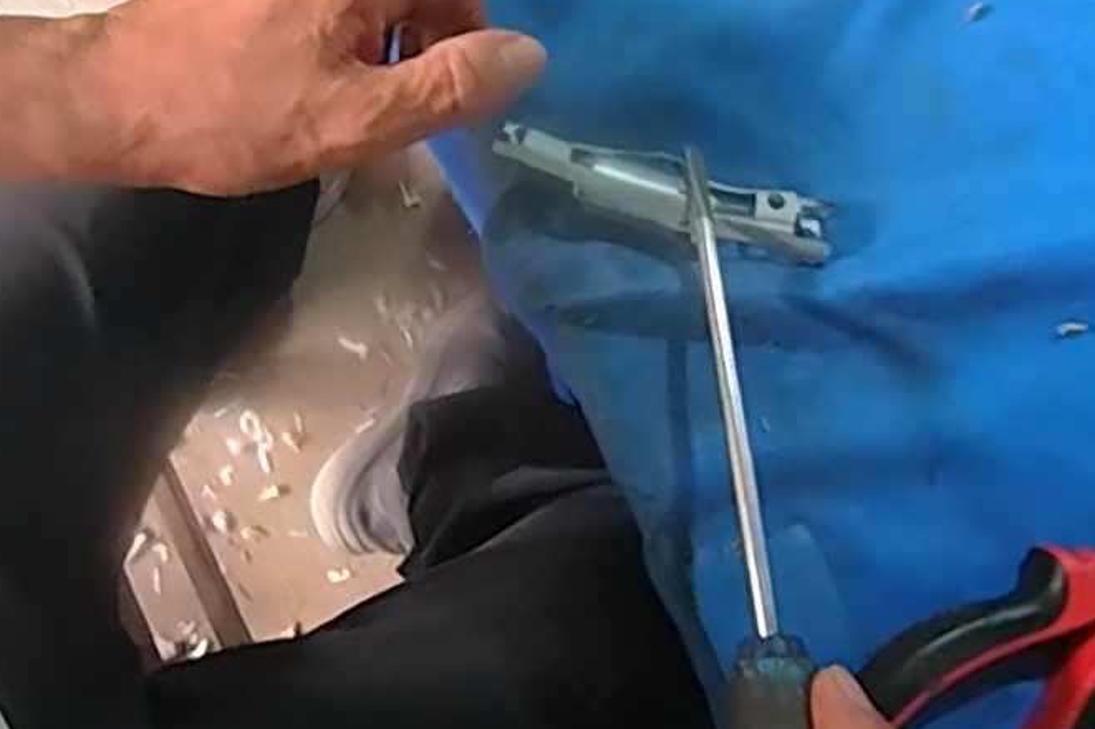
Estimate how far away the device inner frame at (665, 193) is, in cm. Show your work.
Opposite edges: (492, 140), (827, 240)
True size: about 11.2 cm
Apparent size = sqrt((827 - 492)^2 + (240 - 140)^2) = 350 px
Focal length: about 1040 px
Depth = focal length * true size / apparent size = 1040 * 11.2 / 350 = 33.3 cm
